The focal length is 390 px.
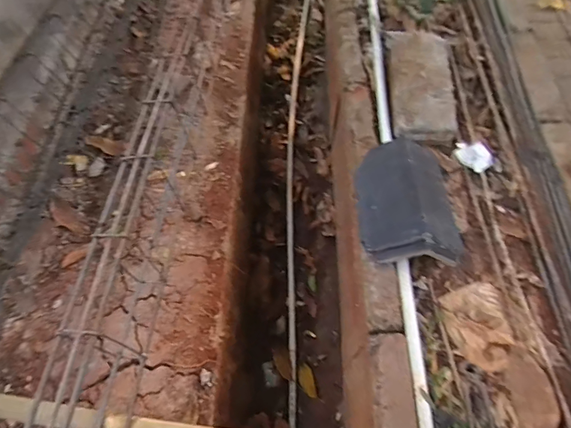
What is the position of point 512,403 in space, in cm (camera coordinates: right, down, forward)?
(46.1, 38.5, 81.7)

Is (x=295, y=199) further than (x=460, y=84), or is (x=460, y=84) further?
(x=295, y=199)

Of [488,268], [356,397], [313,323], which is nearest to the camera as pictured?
[488,268]

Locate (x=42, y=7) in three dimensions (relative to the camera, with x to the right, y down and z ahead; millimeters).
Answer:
(-768, -654, 1216)

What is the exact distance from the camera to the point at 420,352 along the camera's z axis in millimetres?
844

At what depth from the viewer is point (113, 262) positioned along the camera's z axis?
73.6cm

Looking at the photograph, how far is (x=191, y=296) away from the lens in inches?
43.17

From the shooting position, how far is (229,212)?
1.266m

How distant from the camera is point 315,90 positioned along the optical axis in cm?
202.5

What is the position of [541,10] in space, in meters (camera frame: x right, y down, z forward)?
(0.998, -0.796, 1.575)

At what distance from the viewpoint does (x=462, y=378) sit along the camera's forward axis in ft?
2.744

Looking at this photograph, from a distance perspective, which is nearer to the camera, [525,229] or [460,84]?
[525,229]

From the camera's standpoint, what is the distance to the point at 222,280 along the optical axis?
3.817 ft

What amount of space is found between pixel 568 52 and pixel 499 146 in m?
0.694

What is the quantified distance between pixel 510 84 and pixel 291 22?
131.1 centimetres

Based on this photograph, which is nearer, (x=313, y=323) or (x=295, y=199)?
(x=313, y=323)

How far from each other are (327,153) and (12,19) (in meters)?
1.239

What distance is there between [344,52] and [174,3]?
842 mm

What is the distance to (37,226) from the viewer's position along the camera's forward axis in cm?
113.4

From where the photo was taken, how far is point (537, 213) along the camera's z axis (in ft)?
3.310

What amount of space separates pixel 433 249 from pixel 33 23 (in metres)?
1.347

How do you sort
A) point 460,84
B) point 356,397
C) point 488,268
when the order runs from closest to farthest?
point 488,268, point 356,397, point 460,84

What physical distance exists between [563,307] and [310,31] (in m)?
1.868
